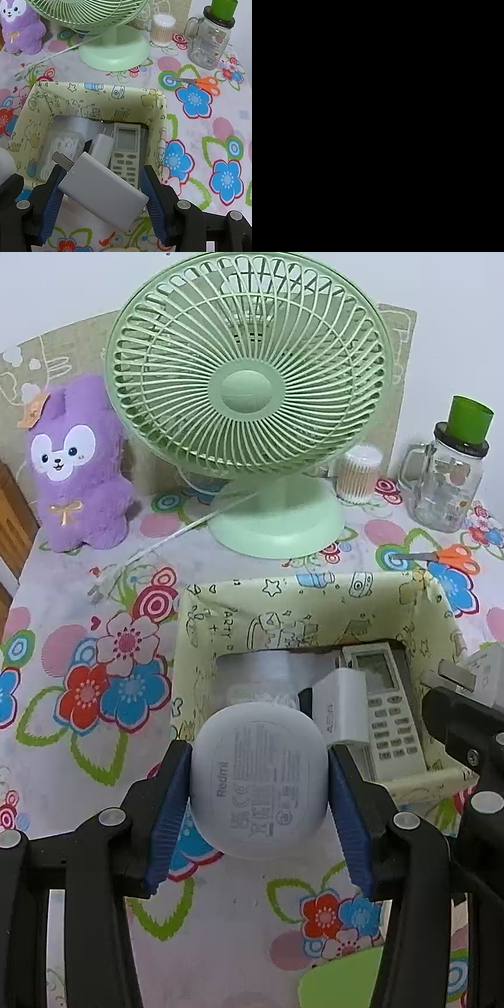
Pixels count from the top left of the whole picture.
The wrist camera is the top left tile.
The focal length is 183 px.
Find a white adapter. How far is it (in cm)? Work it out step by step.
Location: (102, 144)
Opposite edges: (91, 146), (111, 152)
Size in pixels = √((111 - 91)² + (152 - 146)²) = 21 px
True size ≈ 2.9 cm
Depth = focal length · true size / size in pixels = 183 · 2.9 / 21 = 25.3 cm
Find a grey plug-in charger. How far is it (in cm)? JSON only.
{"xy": [102, 189], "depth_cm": 9.3}
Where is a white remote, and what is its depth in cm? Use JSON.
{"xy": [126, 150], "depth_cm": 27.8}
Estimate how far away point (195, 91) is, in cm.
35.2
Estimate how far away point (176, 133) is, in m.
0.313
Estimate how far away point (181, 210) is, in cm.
7.0
